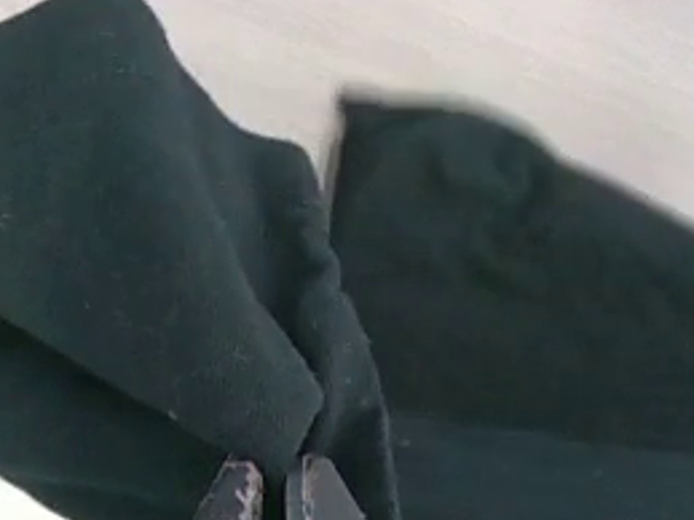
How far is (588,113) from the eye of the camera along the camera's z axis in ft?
1.946

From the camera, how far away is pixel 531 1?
1.903 ft

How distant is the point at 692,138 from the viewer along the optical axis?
2.070ft

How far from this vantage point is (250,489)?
12.0cm

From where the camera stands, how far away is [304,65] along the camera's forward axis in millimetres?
510

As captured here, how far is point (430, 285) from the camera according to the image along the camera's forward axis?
500 millimetres
